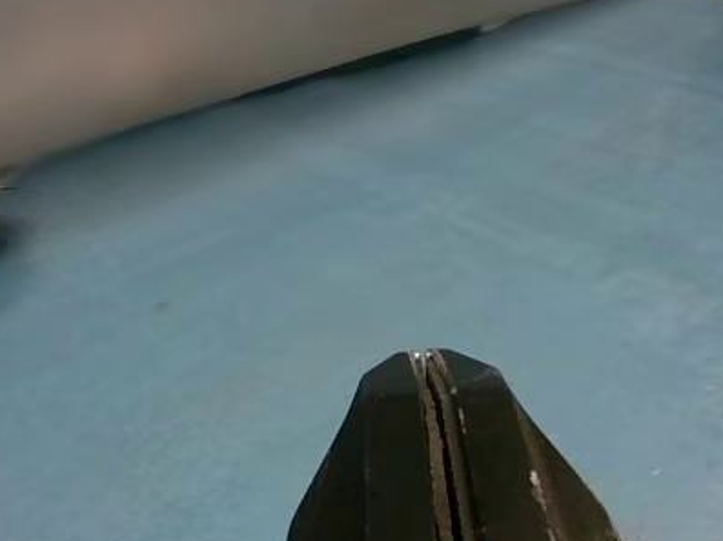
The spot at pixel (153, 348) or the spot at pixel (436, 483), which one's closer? the spot at pixel (436, 483)
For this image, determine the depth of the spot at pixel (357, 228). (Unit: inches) 15.1 in
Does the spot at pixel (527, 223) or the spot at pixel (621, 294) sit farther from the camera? the spot at pixel (527, 223)
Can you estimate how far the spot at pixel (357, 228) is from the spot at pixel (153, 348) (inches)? 5.1 in
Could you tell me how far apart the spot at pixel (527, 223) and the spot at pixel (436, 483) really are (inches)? 12.8 in
